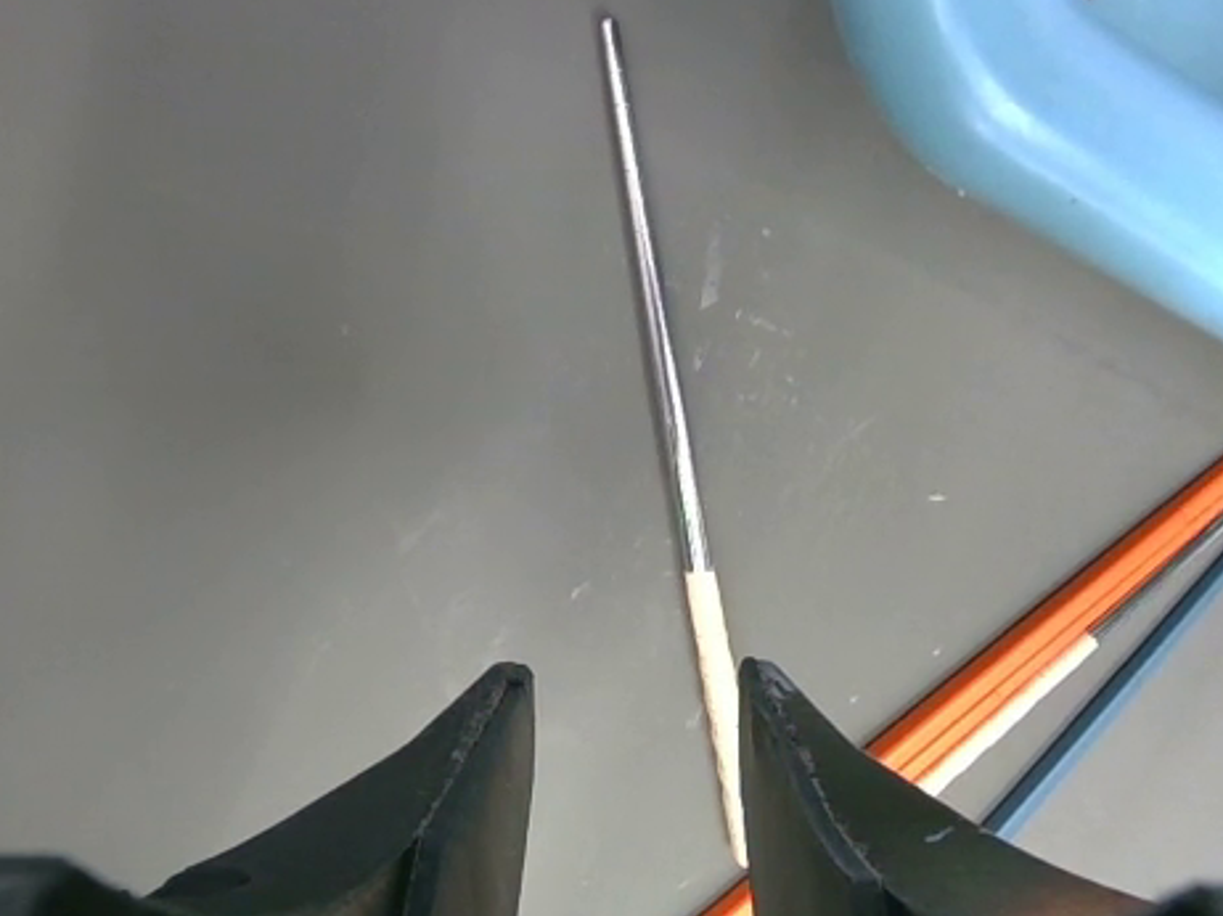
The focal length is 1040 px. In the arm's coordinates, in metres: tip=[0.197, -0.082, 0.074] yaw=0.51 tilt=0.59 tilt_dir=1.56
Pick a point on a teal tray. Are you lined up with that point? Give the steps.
Teal tray: pixel (1142, 168)
Where the gripper would land: (533, 539)
Error right in the picture: about 0.046 m
Error up in the picture: about 0.070 m
Picture right, in the arm's axes = (cos(yaw), sin(yaw)) = (cos(0.51), sin(0.51)) = (0.873, 0.488)
Picture up, in the arm's axes = (-sin(yaw), cos(yaw)) = (-0.488, 0.873)
Move = error right * picture right + error up * picture up = 0.046 * (0.873, 0.488) + 0.070 * (-0.488, 0.873) = (0.006, 0.084) m
Target = tip + move = (0.197, -0.082) + (0.006, 0.084) = (0.203, 0.002) m
Distance to move = sqrt(0.006^2 + 0.084^2) = 0.084 m
Lined up (within 0.02 m)? 0.084 >= 0.02, so no
